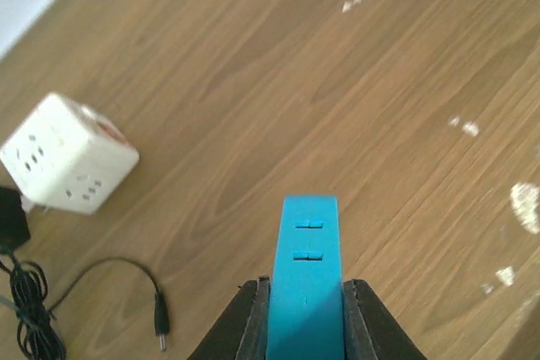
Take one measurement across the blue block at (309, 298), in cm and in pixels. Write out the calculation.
Physical size ≈ 1.6 cm
Endpoints: (270, 298), (341, 298)
Size in pixels = 341 − 270 = 71 px
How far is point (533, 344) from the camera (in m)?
0.196
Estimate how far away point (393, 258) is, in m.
0.227
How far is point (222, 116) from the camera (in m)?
0.289
